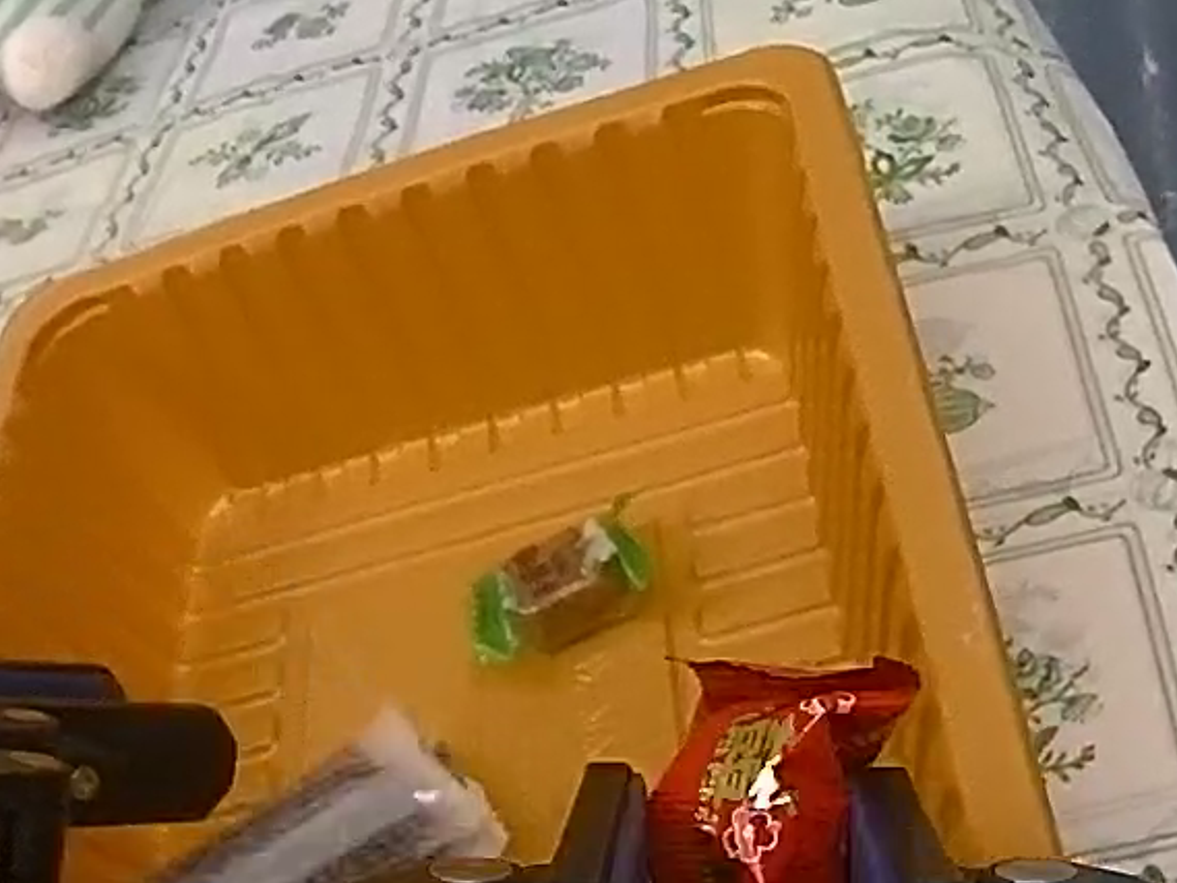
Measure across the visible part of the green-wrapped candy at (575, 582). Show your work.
Actual size ≈ 4.3 cm
Edge pixels: (469, 637), (650, 545)
Size in pixels = √((650 − 469)² + (637 − 545)²) = 203 px
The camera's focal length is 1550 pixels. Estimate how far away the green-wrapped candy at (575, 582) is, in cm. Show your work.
Depth = focal length × actual size / size in pixels = 1550 × 4.3 / 203 = 32.8 cm
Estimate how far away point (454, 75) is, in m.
0.51
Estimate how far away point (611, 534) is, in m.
0.33
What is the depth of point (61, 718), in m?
0.21
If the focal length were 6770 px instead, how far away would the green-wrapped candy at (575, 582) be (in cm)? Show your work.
Depth = focal length × actual size / size in pixels = 6770 × 4.3 / 203 = 143.4 cm
